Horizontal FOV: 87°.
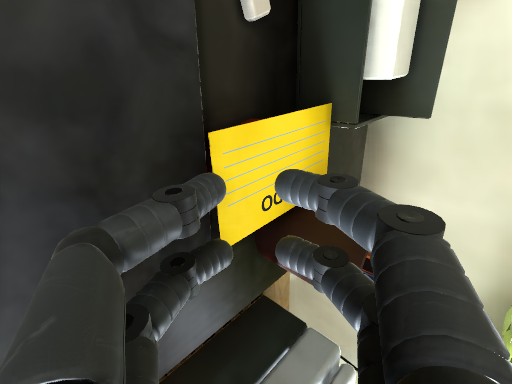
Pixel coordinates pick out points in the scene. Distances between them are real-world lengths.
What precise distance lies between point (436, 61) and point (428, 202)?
245mm

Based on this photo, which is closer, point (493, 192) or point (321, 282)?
point (321, 282)

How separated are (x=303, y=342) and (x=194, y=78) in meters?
0.33

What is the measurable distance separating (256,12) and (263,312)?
1.174 feet

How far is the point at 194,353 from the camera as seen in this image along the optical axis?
1.108ft

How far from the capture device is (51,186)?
11.7 centimetres

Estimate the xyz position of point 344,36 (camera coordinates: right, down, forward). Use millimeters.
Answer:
(65, -115, 201)

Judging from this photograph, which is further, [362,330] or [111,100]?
[111,100]

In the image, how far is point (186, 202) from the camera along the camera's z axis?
9.9 cm

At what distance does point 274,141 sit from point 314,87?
3.21 inches

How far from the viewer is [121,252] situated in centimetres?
8.1

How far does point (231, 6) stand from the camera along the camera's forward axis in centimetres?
17.5

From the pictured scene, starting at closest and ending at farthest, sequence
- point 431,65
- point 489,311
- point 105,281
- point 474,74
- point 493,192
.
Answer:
point 105,281
point 431,65
point 474,74
point 493,192
point 489,311

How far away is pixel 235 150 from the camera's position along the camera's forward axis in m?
0.16

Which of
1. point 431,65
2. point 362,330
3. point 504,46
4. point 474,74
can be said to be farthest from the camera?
point 474,74

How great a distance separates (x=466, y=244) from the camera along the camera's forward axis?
1.241ft

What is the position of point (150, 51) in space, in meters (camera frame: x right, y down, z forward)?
(-0.051, -0.068, 0.132)

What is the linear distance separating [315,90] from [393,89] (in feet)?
0.22

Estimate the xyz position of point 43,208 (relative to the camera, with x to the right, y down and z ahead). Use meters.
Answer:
(-0.091, 0.007, 0.117)

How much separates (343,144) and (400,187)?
14.2cm

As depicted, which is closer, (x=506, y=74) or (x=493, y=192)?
(x=506, y=74)

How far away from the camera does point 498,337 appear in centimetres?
4.6

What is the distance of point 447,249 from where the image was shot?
0.217 ft
